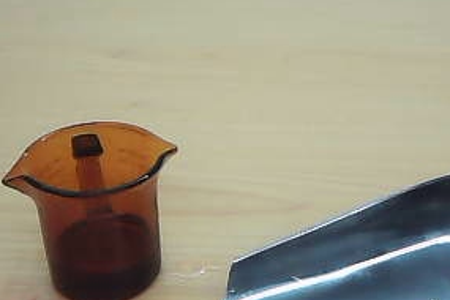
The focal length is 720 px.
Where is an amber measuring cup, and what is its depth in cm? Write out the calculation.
Pixel: (89, 174)
Endpoints: (71, 298), (95, 121)
Apparent size = √((95 - 71)² + (298 - 121)²) = 179 px
True size ≈ 7.8 cm
Depth = focal length × true size / apparent size = 720 × 7.8 / 179 = 31.4 cm
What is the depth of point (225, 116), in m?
0.459
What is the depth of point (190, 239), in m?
0.352
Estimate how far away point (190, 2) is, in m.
0.634
